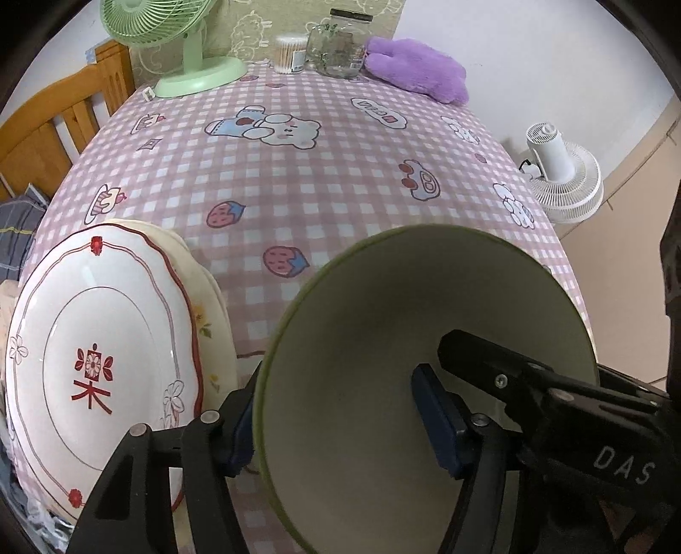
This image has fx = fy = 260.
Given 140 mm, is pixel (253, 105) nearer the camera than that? no
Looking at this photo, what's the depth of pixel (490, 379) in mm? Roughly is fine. approximately 82 mm
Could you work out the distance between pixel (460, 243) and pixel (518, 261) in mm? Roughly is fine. approximately 26 mm
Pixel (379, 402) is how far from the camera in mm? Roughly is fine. approximately 108 mm
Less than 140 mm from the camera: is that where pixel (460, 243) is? yes
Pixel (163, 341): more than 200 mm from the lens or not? no
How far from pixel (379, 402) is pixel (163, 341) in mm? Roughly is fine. approximately 104 mm
